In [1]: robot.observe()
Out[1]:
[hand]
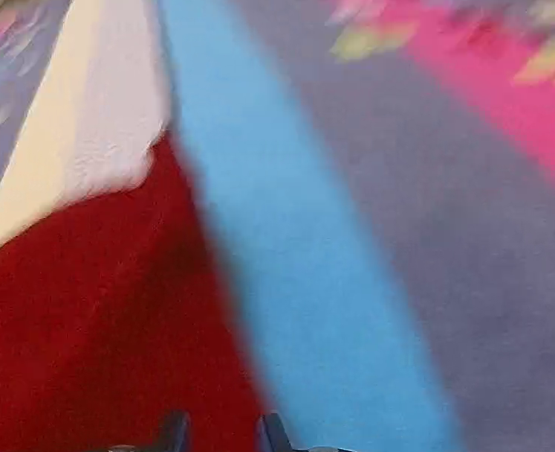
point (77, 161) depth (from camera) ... 514 mm
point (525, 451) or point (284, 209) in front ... point (525, 451)
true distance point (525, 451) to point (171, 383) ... 160 mm
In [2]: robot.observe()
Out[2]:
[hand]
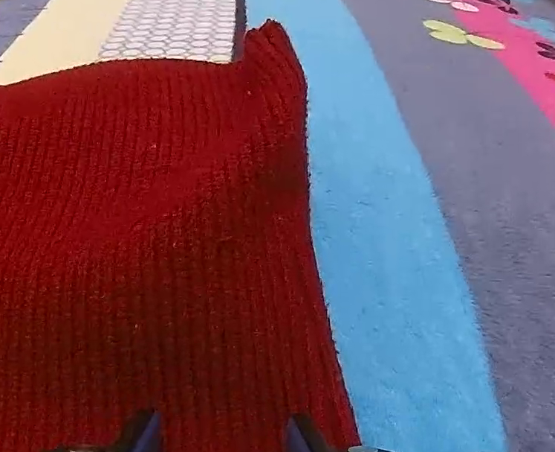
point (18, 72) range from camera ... 398 mm
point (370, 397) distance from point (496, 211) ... 143 mm
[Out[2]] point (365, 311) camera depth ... 232 mm
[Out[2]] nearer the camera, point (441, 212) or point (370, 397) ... point (370, 397)
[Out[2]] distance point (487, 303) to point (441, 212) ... 62 mm
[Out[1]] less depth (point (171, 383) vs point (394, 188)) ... point (171, 383)
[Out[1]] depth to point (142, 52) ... 720 mm
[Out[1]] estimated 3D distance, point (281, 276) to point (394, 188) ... 95 mm
